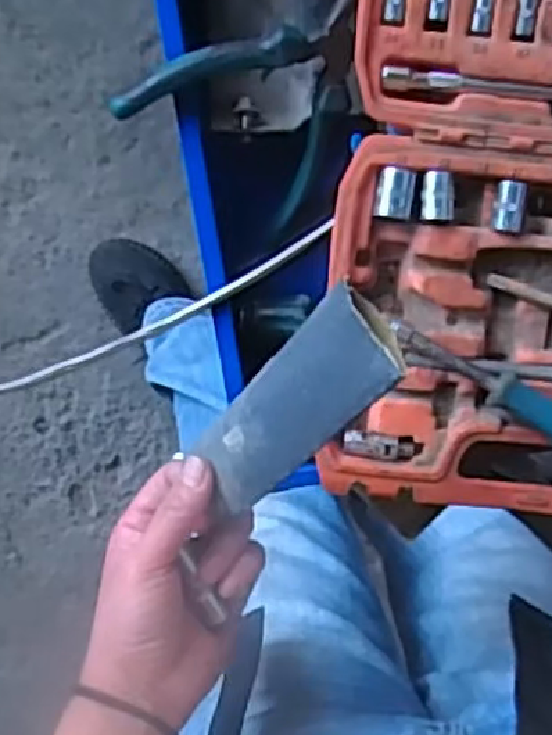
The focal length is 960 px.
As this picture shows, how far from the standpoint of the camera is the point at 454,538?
851mm

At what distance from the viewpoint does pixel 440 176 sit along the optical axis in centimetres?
49.2

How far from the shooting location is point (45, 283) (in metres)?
1.238

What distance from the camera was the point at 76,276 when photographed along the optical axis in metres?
1.235

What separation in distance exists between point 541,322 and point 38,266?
847mm

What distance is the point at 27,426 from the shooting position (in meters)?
1.270

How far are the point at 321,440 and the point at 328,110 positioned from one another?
19.7cm

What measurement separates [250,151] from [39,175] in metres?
0.717

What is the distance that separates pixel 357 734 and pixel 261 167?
1.051 ft

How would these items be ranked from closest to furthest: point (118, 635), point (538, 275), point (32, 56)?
point (118, 635)
point (538, 275)
point (32, 56)

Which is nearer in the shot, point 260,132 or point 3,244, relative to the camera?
point 260,132

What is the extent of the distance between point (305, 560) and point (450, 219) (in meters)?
0.332

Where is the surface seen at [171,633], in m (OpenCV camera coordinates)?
(-0.050, 0.128, 0.458)

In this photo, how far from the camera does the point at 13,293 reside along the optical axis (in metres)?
1.238

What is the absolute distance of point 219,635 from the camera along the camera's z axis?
1.583ft

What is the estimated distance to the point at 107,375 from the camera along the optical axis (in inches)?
49.20

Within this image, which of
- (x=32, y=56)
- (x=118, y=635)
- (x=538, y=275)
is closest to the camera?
(x=118, y=635)

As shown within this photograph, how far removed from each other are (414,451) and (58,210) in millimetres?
810

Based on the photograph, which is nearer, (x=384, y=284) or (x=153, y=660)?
(x=153, y=660)

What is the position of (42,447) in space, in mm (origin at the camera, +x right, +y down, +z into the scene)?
(-309, 106, 1277)

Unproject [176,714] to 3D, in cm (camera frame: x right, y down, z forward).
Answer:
(-4.7, 16.6, 45.3)

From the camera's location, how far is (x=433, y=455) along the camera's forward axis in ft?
1.704
